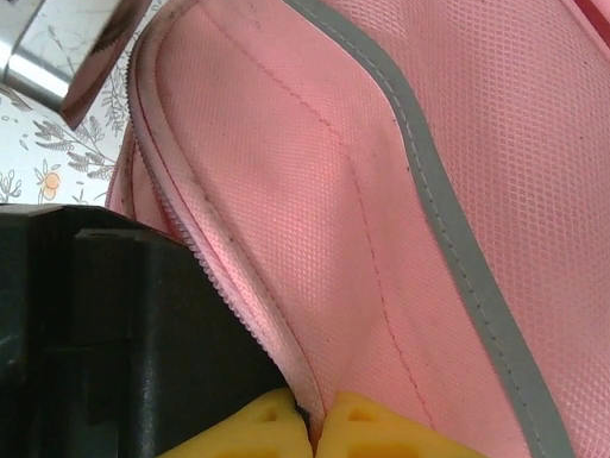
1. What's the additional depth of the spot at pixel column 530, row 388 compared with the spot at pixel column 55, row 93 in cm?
3 centimetres
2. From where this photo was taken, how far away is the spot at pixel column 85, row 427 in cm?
7 centimetres
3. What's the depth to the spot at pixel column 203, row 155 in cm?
9 centimetres
